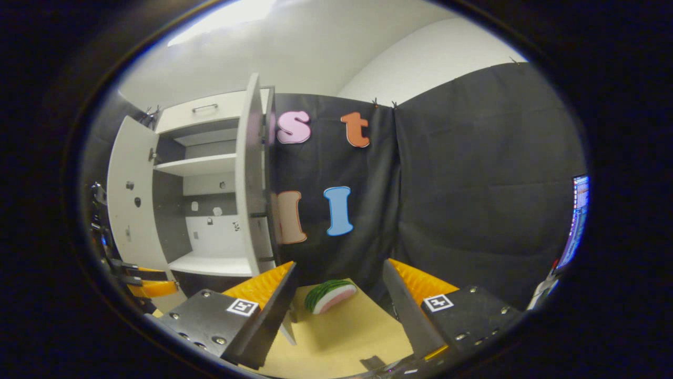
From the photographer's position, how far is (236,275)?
17.83 inches

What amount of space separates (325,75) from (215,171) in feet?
7.348

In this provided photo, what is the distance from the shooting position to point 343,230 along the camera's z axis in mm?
961

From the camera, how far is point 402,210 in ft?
3.514

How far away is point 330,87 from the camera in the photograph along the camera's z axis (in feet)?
7.177

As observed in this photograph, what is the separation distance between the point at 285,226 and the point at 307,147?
1.644 ft

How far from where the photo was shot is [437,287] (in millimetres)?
84

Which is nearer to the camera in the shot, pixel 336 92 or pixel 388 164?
pixel 388 164

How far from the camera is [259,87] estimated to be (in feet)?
1.000

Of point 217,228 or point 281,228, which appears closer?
point 217,228

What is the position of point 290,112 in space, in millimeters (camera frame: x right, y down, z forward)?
(-273, -535, 856)

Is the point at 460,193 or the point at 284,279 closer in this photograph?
the point at 284,279

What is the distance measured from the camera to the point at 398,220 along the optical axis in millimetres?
1088

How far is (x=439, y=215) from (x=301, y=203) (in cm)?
77.9

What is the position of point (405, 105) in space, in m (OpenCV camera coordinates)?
(0.516, -0.755, 1.030)

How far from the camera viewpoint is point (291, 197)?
0.856 metres

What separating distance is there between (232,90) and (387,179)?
1020 mm
